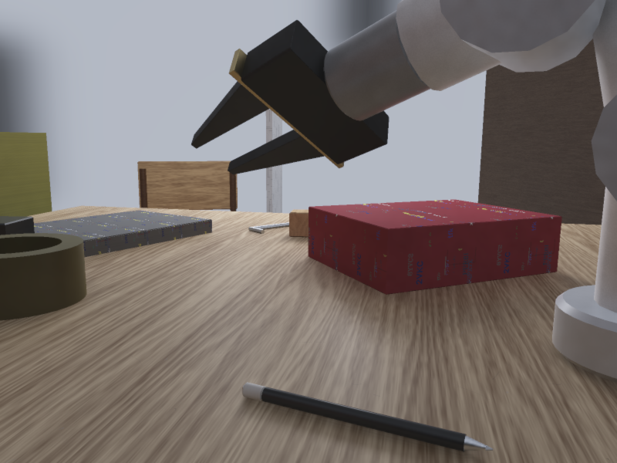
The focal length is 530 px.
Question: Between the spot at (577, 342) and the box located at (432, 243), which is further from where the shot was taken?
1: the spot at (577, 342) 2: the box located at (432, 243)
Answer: 2

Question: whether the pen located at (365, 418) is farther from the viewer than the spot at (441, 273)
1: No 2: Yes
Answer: 1

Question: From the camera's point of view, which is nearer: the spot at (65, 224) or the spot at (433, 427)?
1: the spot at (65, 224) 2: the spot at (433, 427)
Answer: 2

